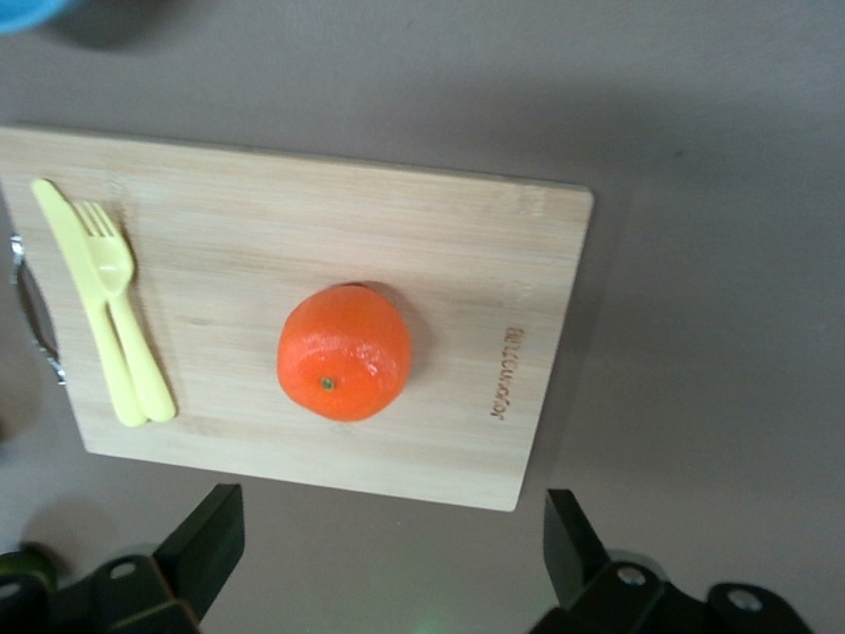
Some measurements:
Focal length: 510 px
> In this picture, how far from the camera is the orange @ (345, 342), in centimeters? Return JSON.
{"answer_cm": 25.9}
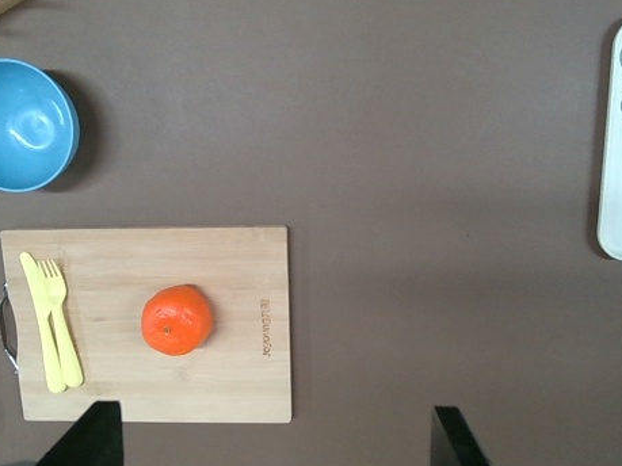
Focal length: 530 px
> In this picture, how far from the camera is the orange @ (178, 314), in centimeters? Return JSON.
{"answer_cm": 55.1}
